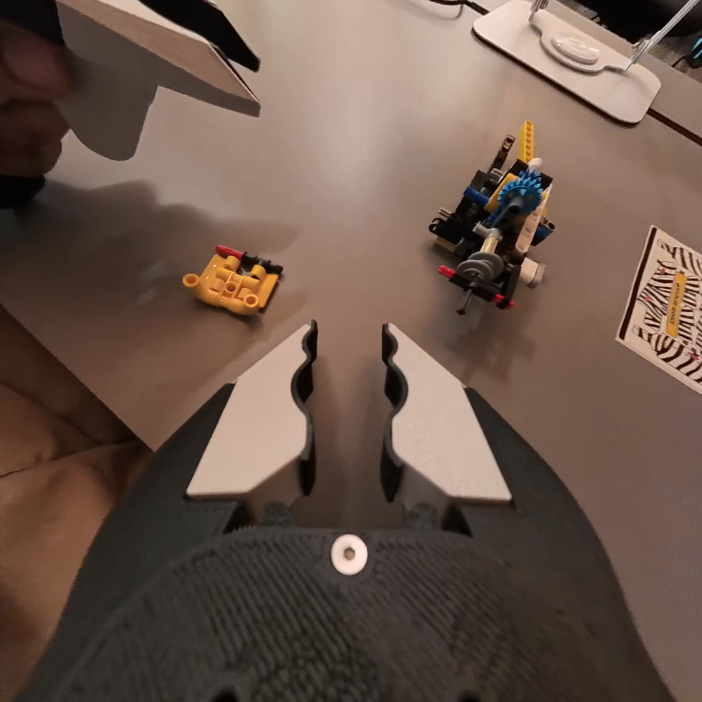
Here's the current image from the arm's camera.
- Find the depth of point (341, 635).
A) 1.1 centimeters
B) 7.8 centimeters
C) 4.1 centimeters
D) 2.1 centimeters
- C)
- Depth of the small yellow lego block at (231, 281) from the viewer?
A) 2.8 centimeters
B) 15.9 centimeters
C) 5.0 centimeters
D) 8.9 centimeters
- B)
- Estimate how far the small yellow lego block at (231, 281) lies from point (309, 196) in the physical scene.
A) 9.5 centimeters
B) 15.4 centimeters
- A)
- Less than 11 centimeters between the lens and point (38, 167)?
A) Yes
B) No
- B)
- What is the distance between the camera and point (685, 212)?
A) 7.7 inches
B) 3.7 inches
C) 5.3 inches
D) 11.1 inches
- D)
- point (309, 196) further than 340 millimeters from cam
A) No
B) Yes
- A)
